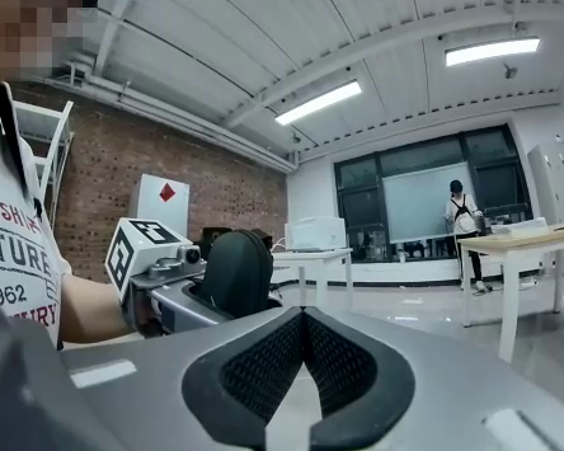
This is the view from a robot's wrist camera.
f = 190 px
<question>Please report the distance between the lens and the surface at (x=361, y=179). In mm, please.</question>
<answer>3487 mm</answer>
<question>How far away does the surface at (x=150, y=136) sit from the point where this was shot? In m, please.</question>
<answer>2.229 m</answer>
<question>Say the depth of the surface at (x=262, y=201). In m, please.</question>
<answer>3.770 m</answer>
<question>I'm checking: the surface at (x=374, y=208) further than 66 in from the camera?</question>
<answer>yes</answer>
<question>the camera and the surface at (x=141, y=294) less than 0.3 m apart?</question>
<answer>yes</answer>
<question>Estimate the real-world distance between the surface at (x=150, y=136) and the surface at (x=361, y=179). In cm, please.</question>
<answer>361.5 cm</answer>
